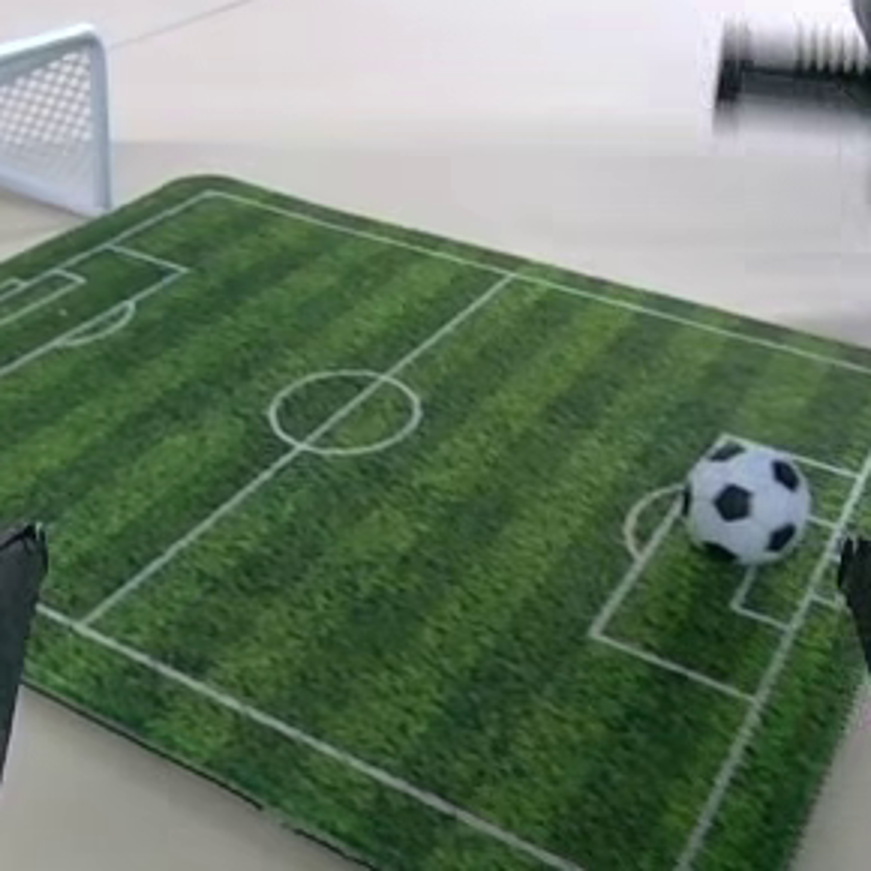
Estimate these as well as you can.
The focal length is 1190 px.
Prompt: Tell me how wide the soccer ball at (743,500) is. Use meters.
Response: Best guess: 0.023 meters.

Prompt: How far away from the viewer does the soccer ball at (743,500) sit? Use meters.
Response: Roughly 0.217 meters.

